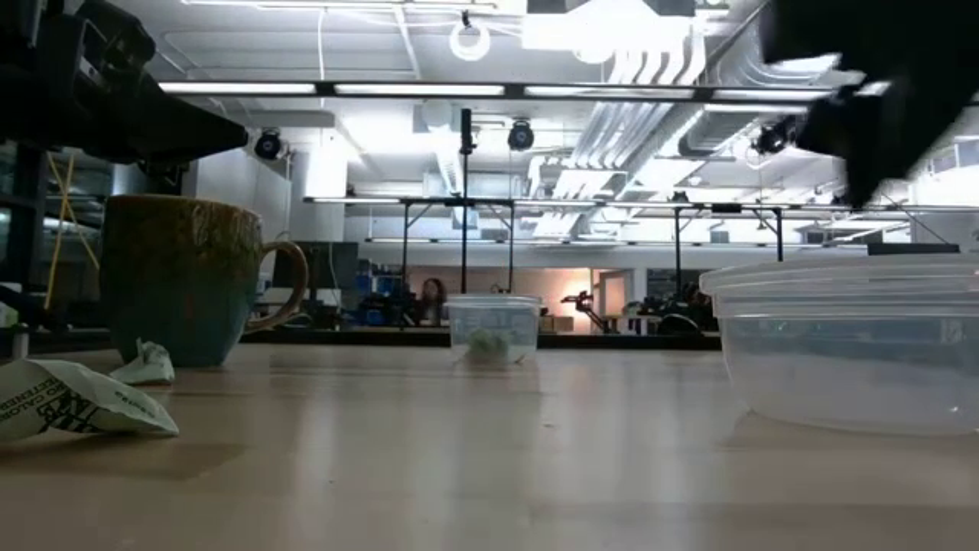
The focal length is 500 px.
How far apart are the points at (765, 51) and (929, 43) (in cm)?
8.7
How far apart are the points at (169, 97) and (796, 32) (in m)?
0.433
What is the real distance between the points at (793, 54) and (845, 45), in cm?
2.8
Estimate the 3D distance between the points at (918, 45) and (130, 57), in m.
0.529
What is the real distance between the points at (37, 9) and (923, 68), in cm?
58.9
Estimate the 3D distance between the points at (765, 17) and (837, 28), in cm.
4.1
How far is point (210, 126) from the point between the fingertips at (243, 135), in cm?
2.7
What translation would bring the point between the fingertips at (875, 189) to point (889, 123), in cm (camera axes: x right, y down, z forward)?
-0.6, -3.1, -1.7
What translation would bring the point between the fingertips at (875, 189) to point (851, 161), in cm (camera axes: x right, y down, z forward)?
0.7, -2.2, 2.8
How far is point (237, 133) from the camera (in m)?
0.397
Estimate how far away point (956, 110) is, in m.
0.244
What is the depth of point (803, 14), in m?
0.287
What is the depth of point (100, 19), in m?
0.371
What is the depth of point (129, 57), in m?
0.400
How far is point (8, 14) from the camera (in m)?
0.360
